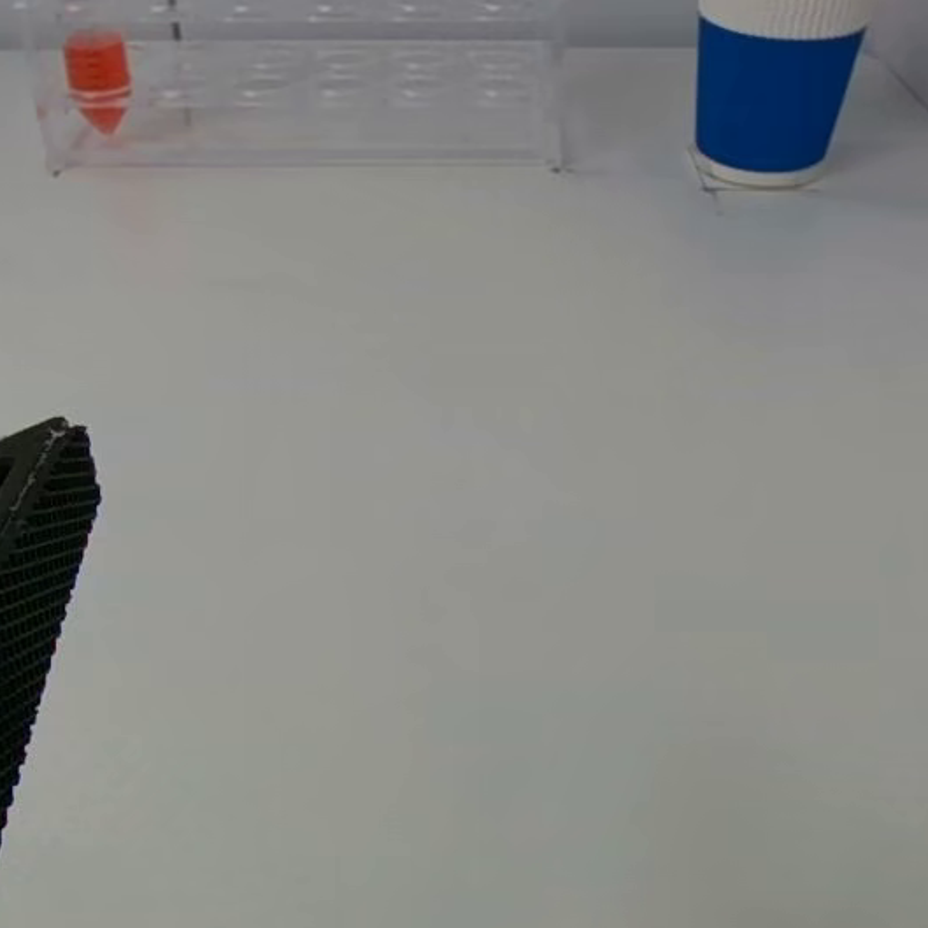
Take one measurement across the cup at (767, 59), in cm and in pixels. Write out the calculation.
Real size ≈ 6.3 cm
Opposite edges: (698, 58), (854, 61)
Size in the image = √((854 − 698)² + (61 − 58)²) = 156 px
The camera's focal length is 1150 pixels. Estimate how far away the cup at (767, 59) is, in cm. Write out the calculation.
Distance from the camera = focal length × real size ÷ size in the image = 1150 × 6.3 ÷ 156 = 46.4 cm
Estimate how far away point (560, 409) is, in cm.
37.6
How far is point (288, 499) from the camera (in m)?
0.34
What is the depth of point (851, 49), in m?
0.47
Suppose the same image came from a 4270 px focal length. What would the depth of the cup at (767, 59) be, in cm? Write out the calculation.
Distance from the camera = focal length × real size ÷ size in the image = 4270 × 6.3 ÷ 156 = 172.4 cm
